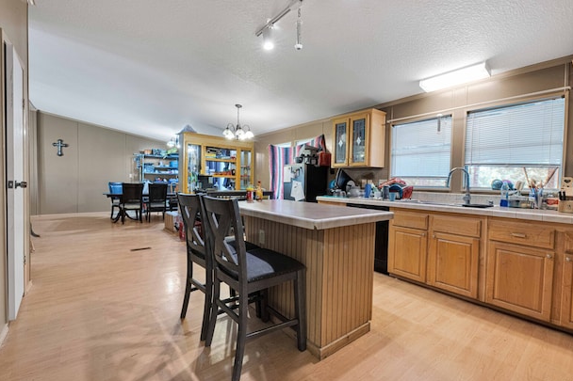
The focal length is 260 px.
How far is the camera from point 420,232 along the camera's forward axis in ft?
8.67

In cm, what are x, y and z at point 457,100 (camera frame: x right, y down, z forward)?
(195, -103, 305)

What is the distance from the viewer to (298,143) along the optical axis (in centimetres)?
538

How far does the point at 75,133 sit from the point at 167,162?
8.41 ft

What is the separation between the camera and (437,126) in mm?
3238

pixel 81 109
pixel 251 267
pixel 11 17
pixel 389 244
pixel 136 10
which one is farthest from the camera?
pixel 81 109

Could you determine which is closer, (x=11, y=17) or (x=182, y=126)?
(x=11, y=17)

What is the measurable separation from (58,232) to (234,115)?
404 cm

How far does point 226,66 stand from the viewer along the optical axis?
3165 millimetres

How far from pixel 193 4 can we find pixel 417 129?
289 centimetres

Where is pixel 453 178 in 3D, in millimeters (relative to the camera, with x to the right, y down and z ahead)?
(1959, -143, 3111)

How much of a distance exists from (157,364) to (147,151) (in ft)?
27.3

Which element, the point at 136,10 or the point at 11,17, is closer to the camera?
the point at 11,17

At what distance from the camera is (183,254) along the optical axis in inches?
146

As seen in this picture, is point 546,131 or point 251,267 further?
point 546,131

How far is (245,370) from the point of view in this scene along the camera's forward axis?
1.45 meters

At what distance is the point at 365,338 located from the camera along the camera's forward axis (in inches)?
70.4

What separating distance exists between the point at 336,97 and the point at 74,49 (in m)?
3.43

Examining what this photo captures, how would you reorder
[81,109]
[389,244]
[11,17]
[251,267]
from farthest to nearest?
[81,109], [389,244], [11,17], [251,267]

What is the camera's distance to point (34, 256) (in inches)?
138

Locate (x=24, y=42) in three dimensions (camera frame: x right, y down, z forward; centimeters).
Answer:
(-236, -133, 235)

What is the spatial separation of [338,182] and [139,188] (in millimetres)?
4860

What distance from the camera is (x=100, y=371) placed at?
4.66ft
